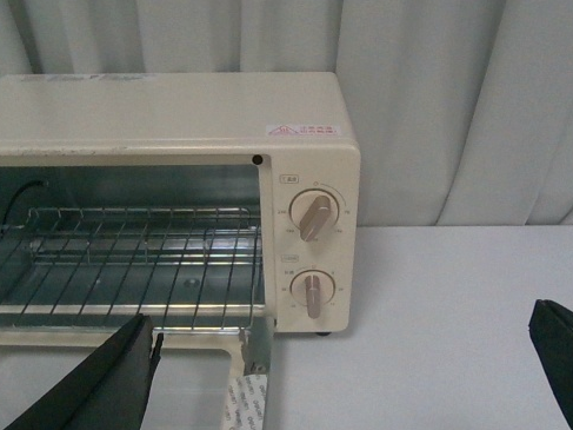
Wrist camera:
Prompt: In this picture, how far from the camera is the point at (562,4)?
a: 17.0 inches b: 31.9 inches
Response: a: 17.0 inches

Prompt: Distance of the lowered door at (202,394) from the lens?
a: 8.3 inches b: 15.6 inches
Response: b: 15.6 inches

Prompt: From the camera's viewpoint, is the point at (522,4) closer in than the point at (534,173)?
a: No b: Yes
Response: b: Yes

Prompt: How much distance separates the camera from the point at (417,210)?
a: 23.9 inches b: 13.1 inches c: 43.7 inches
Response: a: 23.9 inches

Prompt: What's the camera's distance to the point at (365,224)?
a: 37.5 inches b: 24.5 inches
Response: b: 24.5 inches

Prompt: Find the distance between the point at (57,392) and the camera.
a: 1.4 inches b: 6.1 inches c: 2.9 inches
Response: c: 2.9 inches

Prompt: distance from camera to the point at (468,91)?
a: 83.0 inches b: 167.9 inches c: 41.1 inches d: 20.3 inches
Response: d: 20.3 inches

